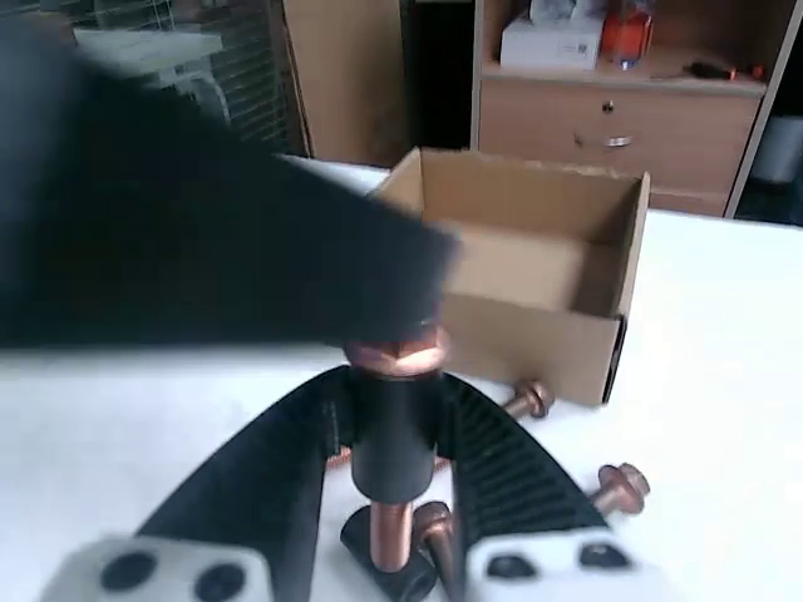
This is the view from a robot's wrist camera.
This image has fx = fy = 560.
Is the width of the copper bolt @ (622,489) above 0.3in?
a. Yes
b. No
a. Yes
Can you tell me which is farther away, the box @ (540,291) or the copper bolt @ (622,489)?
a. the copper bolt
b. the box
b. the box
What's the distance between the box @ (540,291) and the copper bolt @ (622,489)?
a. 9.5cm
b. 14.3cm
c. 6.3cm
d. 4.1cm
b. 14.3cm
